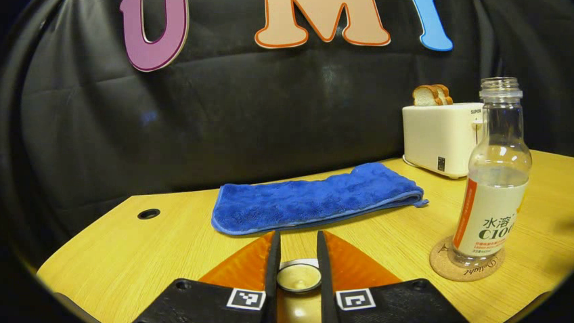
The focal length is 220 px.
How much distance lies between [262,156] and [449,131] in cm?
41.3

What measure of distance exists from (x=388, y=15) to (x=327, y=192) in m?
0.545

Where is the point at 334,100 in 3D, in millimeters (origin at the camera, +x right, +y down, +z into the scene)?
(110, -159, 474)

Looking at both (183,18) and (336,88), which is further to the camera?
(336,88)

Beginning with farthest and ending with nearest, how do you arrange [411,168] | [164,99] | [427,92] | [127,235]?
[411,168]
[164,99]
[427,92]
[127,235]

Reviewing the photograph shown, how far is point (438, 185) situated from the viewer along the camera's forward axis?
0.354 meters

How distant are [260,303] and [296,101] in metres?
0.454

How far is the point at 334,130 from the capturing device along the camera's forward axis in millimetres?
501

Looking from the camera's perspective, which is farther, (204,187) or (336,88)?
(204,187)

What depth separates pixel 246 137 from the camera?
487 mm

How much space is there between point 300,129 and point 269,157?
0.343 feet

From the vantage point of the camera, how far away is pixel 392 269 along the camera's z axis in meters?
0.182

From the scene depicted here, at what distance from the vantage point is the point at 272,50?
41.6 centimetres

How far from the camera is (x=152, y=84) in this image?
1.356 ft

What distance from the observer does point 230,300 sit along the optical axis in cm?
6.9

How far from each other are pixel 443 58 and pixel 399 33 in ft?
0.613

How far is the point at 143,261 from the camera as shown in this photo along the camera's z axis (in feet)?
0.741

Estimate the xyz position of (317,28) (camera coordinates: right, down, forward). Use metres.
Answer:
(0.066, -0.339, 0.398)

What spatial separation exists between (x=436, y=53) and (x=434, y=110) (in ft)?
0.986

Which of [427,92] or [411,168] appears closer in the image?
[427,92]

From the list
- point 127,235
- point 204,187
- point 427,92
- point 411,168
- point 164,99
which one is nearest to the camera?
point 127,235

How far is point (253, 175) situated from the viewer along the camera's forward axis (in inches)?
20.68

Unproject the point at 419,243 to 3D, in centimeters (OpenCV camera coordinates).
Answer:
(15.8, 11.9, 21.2)
